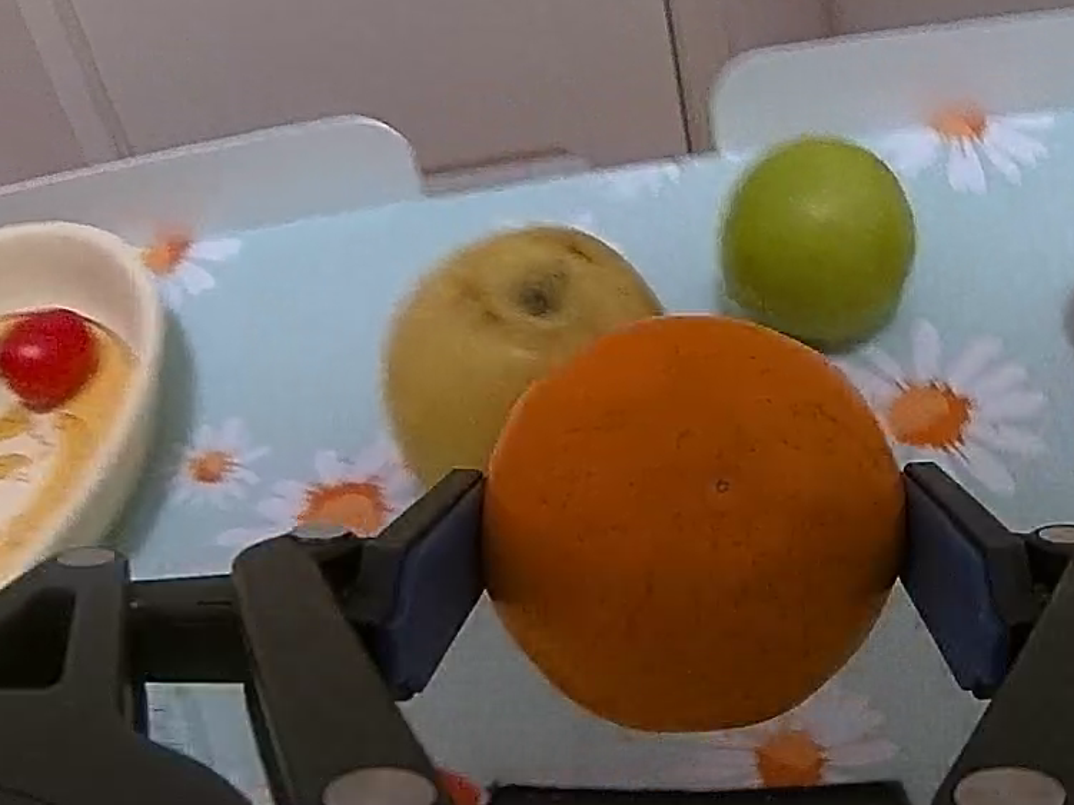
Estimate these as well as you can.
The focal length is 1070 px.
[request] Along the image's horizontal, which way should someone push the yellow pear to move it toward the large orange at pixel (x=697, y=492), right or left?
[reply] right
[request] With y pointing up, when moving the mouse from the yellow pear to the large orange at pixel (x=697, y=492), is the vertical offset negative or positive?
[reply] negative
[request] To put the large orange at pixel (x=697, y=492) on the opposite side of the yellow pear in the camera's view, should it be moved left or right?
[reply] left
